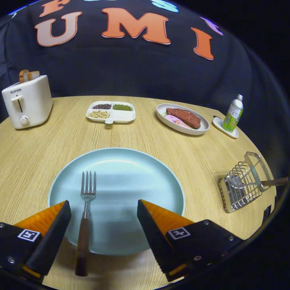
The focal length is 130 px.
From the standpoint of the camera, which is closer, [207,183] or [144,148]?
[207,183]

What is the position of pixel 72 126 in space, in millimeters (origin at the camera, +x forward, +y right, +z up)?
(322, -196, 63)

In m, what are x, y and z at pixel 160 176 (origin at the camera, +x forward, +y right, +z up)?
(0.228, 0.030, -0.062)

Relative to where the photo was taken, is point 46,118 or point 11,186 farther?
point 46,118

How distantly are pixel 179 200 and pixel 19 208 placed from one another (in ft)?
0.842

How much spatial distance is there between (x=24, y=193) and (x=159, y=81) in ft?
2.580

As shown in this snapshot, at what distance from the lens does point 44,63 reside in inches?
17.38

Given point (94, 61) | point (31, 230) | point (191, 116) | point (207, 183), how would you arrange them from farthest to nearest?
point (94, 61) → point (191, 116) → point (207, 183) → point (31, 230)

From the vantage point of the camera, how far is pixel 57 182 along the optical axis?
0.507 feet

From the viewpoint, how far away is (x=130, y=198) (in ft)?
0.611

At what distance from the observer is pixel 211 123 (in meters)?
0.549

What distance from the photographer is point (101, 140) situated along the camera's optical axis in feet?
0.969

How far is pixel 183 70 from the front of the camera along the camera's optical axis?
63.5cm

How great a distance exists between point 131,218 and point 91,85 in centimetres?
71.8

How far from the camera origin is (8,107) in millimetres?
201

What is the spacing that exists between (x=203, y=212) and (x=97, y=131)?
324mm

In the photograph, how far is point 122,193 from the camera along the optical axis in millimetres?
190
